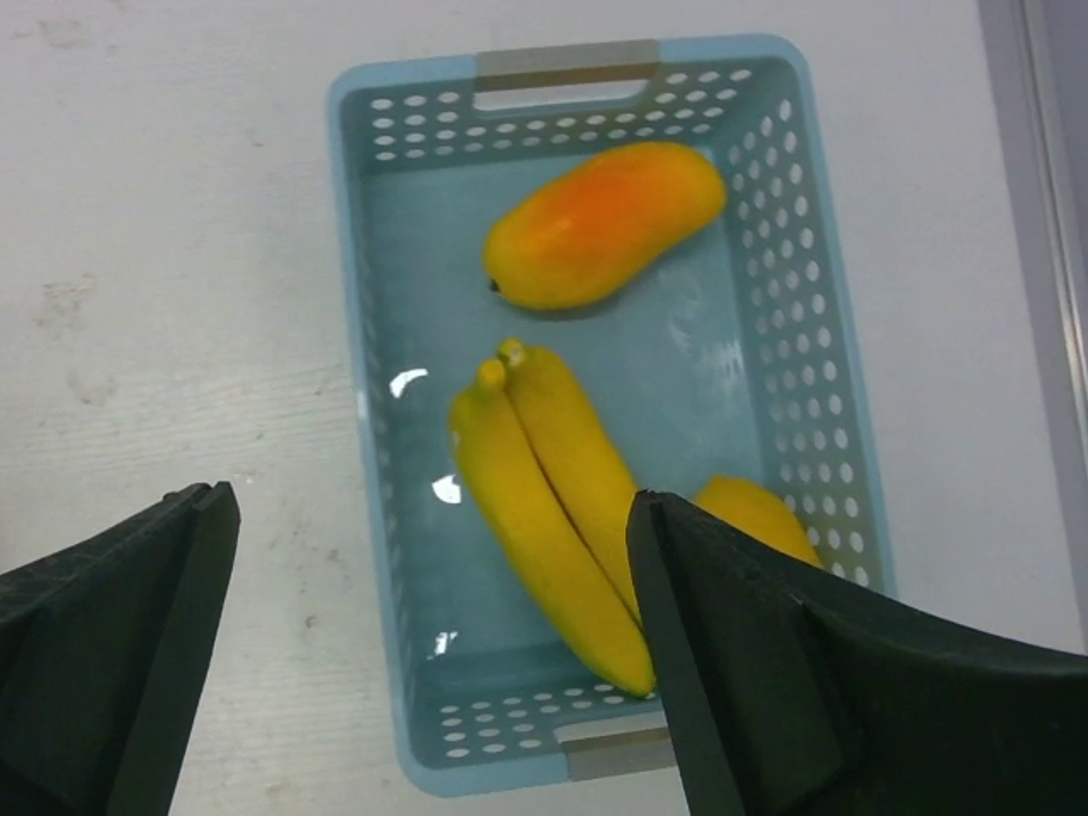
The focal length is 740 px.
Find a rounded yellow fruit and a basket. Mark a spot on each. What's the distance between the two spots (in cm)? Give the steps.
Rounded yellow fruit: pixel (731, 497), depth ≈ 34.1 cm
Basket: pixel (711, 357), depth ≈ 38.7 cm
Offset in the image plane ≈ 6.8 cm
Depth offset = 38.7 - 34.1 = 4.6 cm
Total distance = √(offset in the image plane² + depth offset²) = √(6.8² + 4.6²) = 8.2 cm
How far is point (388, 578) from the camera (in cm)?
28.4
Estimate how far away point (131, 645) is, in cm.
10.0
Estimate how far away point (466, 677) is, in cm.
36.4
